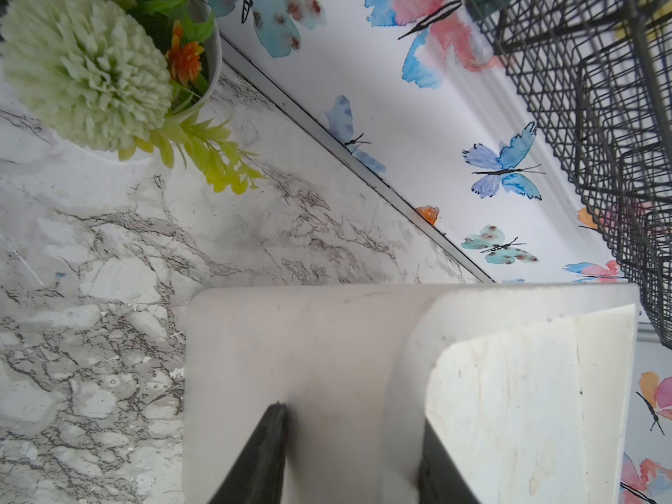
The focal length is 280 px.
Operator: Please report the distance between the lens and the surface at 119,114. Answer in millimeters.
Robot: 131 mm
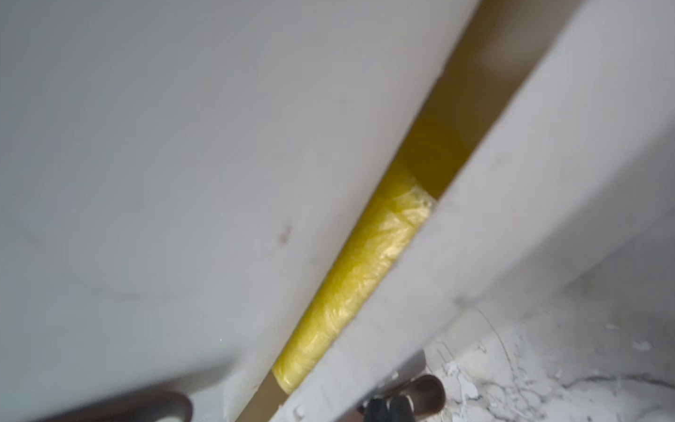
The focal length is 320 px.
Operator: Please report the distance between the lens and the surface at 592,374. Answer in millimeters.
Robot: 88 mm
